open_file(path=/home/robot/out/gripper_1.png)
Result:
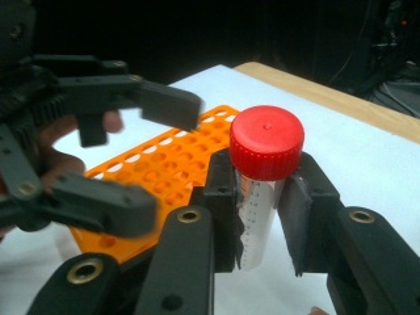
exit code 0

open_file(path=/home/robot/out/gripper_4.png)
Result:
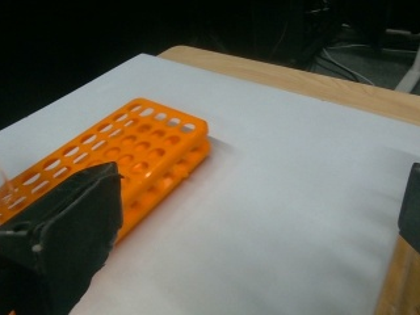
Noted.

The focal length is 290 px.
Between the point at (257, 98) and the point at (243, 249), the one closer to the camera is the point at (243, 249).
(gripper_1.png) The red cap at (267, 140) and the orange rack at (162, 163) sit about 26.8cm from each other.
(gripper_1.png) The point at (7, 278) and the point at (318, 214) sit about 32.8cm from each other.
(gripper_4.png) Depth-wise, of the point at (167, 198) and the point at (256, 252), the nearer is the point at (256, 252).
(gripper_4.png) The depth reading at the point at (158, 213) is 29.3cm.
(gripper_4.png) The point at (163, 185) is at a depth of 29.1cm.
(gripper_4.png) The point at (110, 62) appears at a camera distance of 117.9cm.
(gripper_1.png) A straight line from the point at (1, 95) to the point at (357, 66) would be 164.0cm long.
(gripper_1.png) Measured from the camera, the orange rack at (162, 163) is 32.3cm away.
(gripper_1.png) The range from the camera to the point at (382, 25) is 156.2cm.
